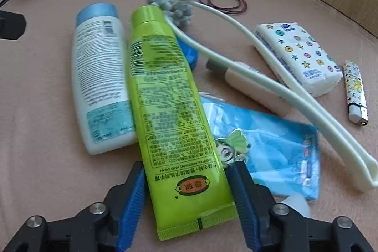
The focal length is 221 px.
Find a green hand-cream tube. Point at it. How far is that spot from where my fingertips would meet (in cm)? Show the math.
Where the fingertips would meet: pixel (189, 171), depth ≈ 12.9 cm
Green hand-cream tube: pixel (172, 106), depth ≈ 12.3 cm
Ahead = object depth − fingertip depth = 12.3 − 12.9 = -0.6 cm
Right of the fingertips ≈ -1.0 cm
Down from the fingertips ≈ -3.9 cm
Distance = √(ahead² + right² + down²) = √((-0.6)² + (-1.0)² + (-3.9)²) = 4.1 cm
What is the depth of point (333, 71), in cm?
15.3
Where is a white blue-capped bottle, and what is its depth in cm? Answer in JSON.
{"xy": [102, 76], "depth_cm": 13.3}
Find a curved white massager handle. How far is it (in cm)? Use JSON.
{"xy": [325, 119], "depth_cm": 12.8}
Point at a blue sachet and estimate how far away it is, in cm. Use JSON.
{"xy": [269, 148], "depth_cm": 13.5}
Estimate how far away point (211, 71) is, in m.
0.177
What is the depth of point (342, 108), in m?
0.167
